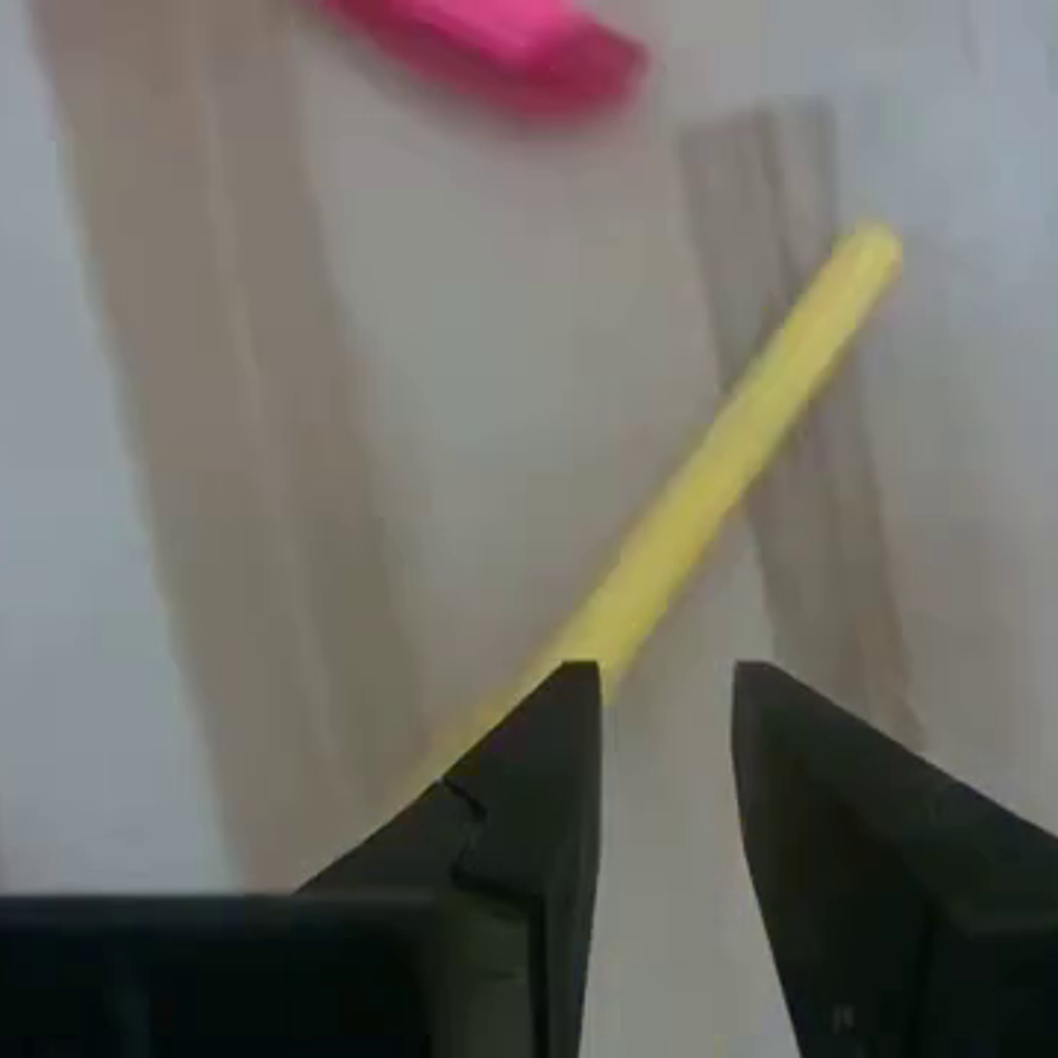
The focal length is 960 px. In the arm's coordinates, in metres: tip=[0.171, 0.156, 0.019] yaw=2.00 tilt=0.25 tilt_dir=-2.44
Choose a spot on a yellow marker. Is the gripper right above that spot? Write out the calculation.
Yellow marker: pixel (603, 636)
Spot straight below the gripper: (661, 634)
Error right in the image ≈ -0.008 m
Error up in the image ≈ -0.001 m
Image right, in the arm's axes = (cos(yaw), sin(yaw)) = (cos(2.00), sin(2.00)) = (-0.416, 0.909)
Image up, in the arm's axes = (-sin(yaw), cos(yaw)) = (-0.909, -0.416)
Move = error right * image right + error up * image up = -0.008 * (-0.416, 0.909) + (-0.001) * (-0.909, -0.416) = (0.004, -0.007) m
New position = tip + move = (0.171, 0.156) + (0.004, -0.007) = (0.175, 0.149) m
Length of the move = sqrt(0.004^2 + (-0.007)^2) = 0.008 m
Lined up (within 0.02 m)? 0.008 < 0.02, so yes
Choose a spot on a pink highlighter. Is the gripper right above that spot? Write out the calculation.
Pink highlighter: pixel (524, 54)
Spot straight below the gripper: (661, 634)
Error right in the image ≈ -0.019 m
Error up in the image ≈ 0.080 m
Image right, in the arm's axes = (cos(yaw), sin(yaw)) = (cos(2.00), sin(2.00)) = (-0.416, 0.909)
Image up, in the arm's axes = (-sin(yaw), cos(yaw)) = (-0.909, -0.416)
Move = error right * image right + error up * image up = -0.019 * (-0.416, 0.909) + 0.080 * (-0.909, -0.416) = (-0.065, -0.051) m
New position = tip + move = (0.171, 0.156) + (-0.065, -0.051) = (0.106, 0.105) m
Length of the move = sqrt((-0.065)^2 + (-0.051)^2) = 0.083 m
Lined up (within 0.02 m)? 0.083 >= 0.02, so no
